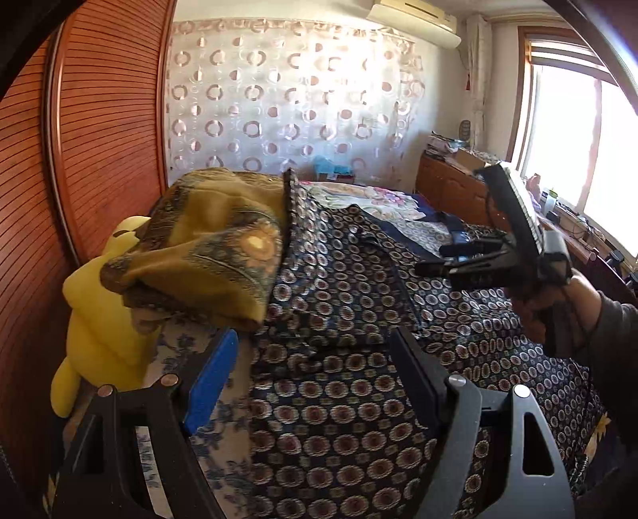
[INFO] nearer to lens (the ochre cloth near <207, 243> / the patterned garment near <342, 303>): the ochre cloth
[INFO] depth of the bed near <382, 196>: 1358 mm
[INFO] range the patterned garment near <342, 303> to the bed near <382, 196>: 1271 mm
